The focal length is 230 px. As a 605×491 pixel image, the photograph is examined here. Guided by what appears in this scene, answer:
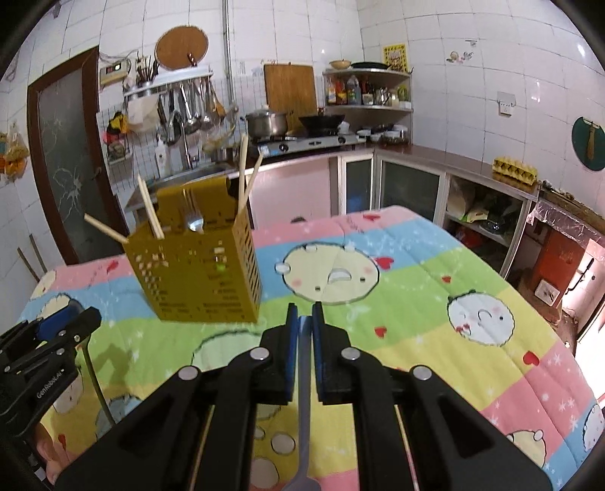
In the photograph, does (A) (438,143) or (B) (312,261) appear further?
(A) (438,143)

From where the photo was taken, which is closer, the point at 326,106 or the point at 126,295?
the point at 126,295

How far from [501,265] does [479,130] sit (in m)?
0.969

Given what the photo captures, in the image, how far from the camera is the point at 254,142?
1.242 metres

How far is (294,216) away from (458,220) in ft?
3.241

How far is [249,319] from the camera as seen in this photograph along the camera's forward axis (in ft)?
0.896

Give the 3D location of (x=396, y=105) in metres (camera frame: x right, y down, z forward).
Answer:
(0.746, -1.136, 1.498)

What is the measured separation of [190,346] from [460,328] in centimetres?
32.1

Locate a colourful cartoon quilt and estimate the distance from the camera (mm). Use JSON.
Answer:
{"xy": [434, 302], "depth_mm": 257}

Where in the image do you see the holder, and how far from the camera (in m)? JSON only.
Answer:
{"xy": [200, 272], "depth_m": 0.238}

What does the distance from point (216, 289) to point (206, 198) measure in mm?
115

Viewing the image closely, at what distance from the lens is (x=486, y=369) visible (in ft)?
0.532

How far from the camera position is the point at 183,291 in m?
0.252

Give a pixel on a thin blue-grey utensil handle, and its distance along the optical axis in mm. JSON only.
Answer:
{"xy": [303, 396], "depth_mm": 103}

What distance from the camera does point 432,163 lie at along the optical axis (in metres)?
1.108

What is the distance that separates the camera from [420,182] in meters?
1.241

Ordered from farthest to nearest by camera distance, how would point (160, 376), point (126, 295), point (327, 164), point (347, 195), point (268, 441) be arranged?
point (347, 195), point (327, 164), point (126, 295), point (160, 376), point (268, 441)

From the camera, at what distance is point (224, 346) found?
0.241 m

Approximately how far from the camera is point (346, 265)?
343 mm

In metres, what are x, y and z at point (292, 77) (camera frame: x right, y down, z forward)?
(-0.080, -1.301, 1.437)
